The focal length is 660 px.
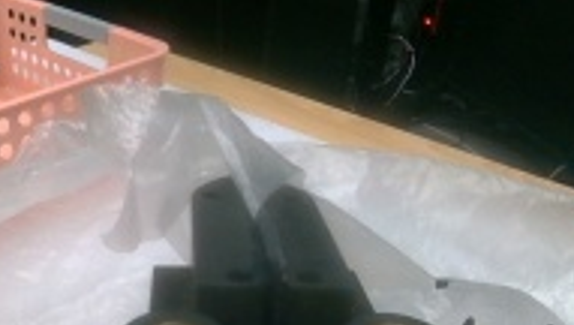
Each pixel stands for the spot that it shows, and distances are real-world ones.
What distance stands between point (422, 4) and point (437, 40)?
120 mm

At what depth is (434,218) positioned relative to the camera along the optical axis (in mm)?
346

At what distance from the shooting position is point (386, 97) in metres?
2.054

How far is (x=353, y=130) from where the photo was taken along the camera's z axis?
56.4 centimetres

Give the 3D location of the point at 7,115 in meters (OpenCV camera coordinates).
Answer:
(-0.153, -0.026, 0.344)

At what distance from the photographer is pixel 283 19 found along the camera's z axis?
5.450 feet

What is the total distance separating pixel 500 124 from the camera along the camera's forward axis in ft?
6.345

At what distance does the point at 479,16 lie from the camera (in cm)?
194.1

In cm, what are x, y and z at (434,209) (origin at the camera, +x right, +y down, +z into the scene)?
(7.4, 2.5, 34.7)

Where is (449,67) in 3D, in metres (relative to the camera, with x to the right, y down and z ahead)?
(0.472, -0.277, 2.057)

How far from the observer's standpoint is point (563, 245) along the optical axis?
323 millimetres

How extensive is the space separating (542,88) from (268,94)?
54.59 inches

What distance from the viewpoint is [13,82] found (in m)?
0.553

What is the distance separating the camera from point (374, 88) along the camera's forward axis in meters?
2.046

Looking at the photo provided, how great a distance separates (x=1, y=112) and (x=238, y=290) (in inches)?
11.91

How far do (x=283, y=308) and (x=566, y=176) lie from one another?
6.134 ft
